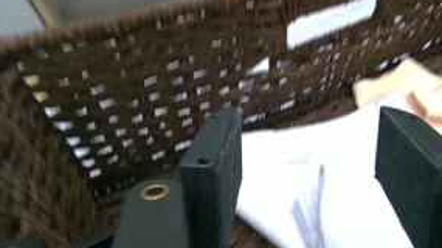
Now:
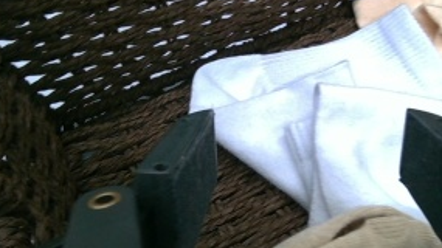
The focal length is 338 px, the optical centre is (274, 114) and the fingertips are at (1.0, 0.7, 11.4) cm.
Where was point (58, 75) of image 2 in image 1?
[99, 147]
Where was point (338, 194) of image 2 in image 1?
out of view
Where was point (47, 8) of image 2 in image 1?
[102, 98]
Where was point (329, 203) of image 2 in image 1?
out of view
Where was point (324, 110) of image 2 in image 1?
[328, 188]
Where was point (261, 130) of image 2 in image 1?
[273, 202]
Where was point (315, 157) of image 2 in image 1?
[320, 229]
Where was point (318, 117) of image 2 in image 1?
[323, 193]
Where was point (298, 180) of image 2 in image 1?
out of view
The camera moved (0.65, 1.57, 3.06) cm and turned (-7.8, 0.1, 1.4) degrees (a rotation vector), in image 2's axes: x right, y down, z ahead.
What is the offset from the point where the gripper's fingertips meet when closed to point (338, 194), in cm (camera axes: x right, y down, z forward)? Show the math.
Match in image 1: out of view, so can't triangulate
Estimated depth: about 14.3 cm
Right of the camera = (x - centre x) * depth / focal length = (338 - 274) * 14.3 / 338 = 2.7 cm
Down from the camera = (y - centre y) * depth / focal length = (194 - 114) * 14.3 / 338 = 3.4 cm
From the fingertips = (right, down, depth) - fingertips = (2.7, 3.4, 14.3) - (1.0, 0.7, 11.4) = (1.7, 2.7, 2.9) cm
Between the fingers? no
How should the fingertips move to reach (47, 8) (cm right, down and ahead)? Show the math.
Match in image 1: (102, 98)
Lens distortion: small
Without the rotation = (102, 98) rotated by (7.8, -0.1, -1.4) degrees = (98, 56)
Parallax in x = 98 - 47 = 51 px
Pixels from centre = 98 - 274 = -176 px
Depth = (focal length * move right - pixels from centre * move ahead) / parallax = (338 * 0.65 - (-176) * 3.06) / 51 = (219.7 - (-538.56)) / 51 = 758.26 / 51 = 14.9 cm
Right of the camera: about -10.2 cm
Down from the camera: about -4.8 cm
From the fingertips = (right, down, depth) - fingertips = (-10.2, -4.8, 14.9) - (1.0, 0.7, 11.4) = (-11.2, -5.5, 3.5) cm
Between the fingers? no
